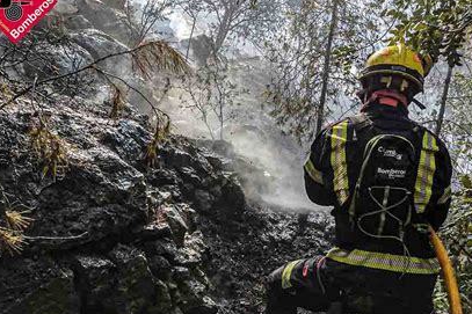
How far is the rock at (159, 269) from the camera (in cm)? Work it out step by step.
Endpoints: (152, 255), (169, 279)
Physical size: about 27.6 cm
Size in the image = sqrt((169 - 152)^2 + (279 - 255)^2) = 29 px
Focal length: about 420 px
Distance from the camera = focal length * physical size / size in the image = 420 * 27.6 / 29 = 399.7 cm
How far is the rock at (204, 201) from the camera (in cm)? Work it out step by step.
Endpoints: (203, 190), (203, 211)
Physical size: about 29.5 cm
Size in the image = 211 - 190 = 21 px
Distance from the camera = focal length * physical size / size in the image = 420 * 29.5 / 21 = 590.0 cm
